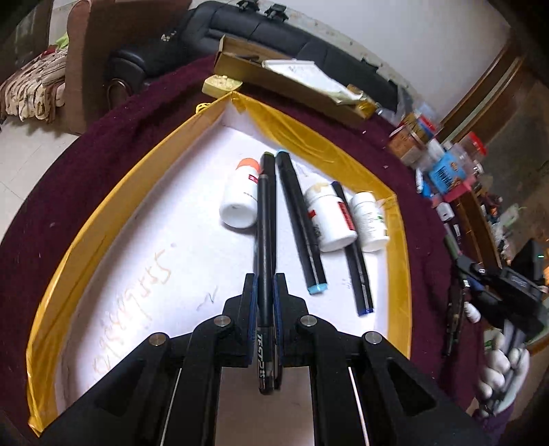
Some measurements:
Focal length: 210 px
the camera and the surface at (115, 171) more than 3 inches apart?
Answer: yes
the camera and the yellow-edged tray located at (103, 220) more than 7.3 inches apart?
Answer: no
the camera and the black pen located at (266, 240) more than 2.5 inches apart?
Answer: yes
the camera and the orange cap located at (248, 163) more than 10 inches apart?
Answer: no
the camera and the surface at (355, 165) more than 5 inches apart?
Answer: yes
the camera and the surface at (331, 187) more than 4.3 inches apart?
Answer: yes
